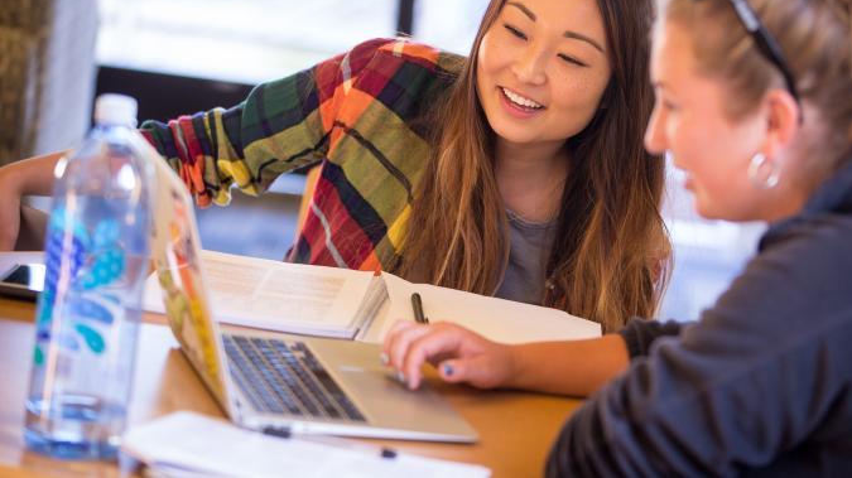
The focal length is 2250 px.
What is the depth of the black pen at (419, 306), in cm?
239.1
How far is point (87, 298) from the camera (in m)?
1.940
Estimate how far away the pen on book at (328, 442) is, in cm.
196.5
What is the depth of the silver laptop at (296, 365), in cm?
206.0
